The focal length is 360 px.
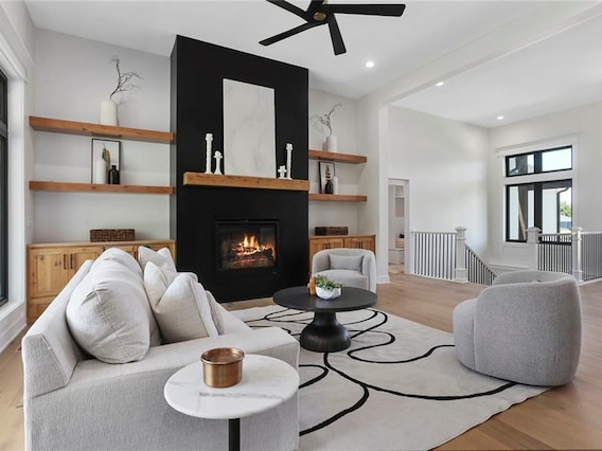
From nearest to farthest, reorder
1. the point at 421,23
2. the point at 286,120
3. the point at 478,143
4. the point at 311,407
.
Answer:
the point at 311,407
the point at 421,23
the point at 286,120
the point at 478,143

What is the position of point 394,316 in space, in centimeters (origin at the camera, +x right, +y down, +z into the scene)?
(110, 106, 418)

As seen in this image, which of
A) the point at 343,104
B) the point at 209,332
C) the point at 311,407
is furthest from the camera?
the point at 343,104

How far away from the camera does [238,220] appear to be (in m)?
5.07

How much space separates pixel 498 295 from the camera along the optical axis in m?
2.43

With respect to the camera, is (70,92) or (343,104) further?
(343,104)

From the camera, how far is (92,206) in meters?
4.66

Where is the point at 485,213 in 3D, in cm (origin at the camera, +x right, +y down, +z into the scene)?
(467, -31, 897)

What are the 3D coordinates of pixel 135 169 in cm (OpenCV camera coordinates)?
(-224, -75, 492)

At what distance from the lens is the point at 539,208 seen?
8158 millimetres

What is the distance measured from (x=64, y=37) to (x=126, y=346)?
15.7ft

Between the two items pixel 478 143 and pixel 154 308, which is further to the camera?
pixel 478 143

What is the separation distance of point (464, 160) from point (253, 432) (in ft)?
27.8

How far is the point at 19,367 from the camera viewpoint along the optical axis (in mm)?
2830

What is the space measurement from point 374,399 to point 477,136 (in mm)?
8364

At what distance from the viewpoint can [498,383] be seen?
2.40 meters

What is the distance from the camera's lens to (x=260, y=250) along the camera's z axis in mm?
5303

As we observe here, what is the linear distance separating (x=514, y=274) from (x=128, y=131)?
4.59 meters

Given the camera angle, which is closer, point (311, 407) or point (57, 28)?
point (311, 407)

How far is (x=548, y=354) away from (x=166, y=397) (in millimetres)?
2347

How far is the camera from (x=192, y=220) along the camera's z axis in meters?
4.74

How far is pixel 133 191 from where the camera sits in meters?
4.68

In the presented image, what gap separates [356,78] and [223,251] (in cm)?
351
